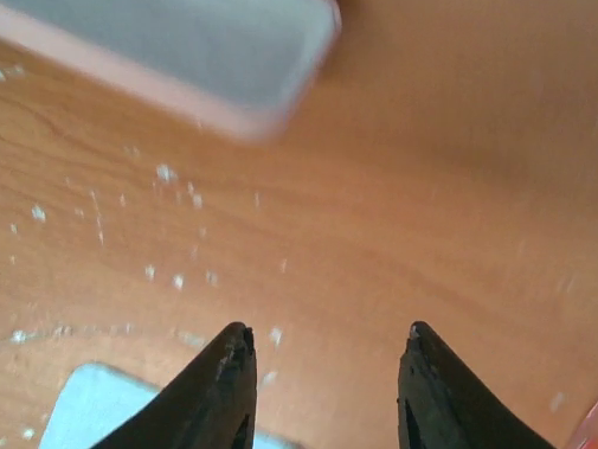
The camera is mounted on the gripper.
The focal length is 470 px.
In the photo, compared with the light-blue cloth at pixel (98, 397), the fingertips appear higher.
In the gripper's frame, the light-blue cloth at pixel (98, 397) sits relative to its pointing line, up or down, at 9.4 centimeters down.
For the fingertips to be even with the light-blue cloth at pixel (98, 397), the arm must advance 5.6 centimeters.
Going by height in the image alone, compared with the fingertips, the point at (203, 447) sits lower.
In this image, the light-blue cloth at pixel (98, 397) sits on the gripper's left.
